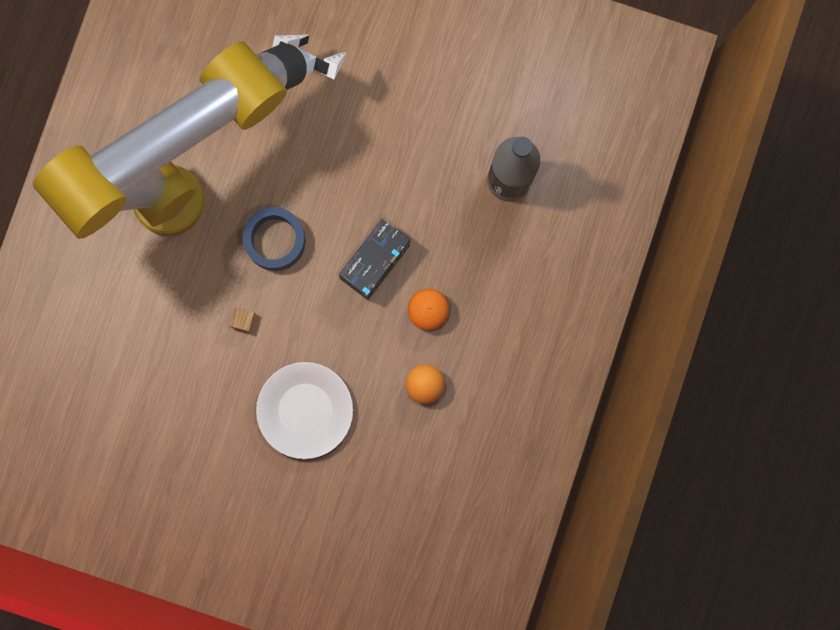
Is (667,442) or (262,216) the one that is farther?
(667,442)

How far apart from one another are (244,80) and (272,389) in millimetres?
569

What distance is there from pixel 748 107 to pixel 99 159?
93.7 centimetres

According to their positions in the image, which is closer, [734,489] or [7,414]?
[7,414]

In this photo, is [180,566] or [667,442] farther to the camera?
[667,442]

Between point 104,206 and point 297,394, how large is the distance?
584mm

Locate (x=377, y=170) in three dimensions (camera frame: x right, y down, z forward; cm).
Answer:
(-7.4, -25.2, 266.7)

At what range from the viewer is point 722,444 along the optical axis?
3367 millimetres

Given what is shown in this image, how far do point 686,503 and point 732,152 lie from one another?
4.357 feet

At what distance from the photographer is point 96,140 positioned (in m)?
2.67

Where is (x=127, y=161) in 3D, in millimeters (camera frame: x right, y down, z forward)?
(-425, -223, 2224)

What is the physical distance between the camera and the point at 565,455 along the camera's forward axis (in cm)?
262.8

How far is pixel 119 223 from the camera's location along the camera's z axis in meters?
2.65

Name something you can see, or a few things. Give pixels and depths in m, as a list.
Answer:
- bottle [513,168]: 2.444 m
- ball [424,383]: 2.569 m

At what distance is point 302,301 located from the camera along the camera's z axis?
2.65 metres

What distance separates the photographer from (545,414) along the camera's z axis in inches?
103.68

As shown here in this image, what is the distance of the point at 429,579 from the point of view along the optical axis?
102.64 inches

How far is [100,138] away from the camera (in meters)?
2.67
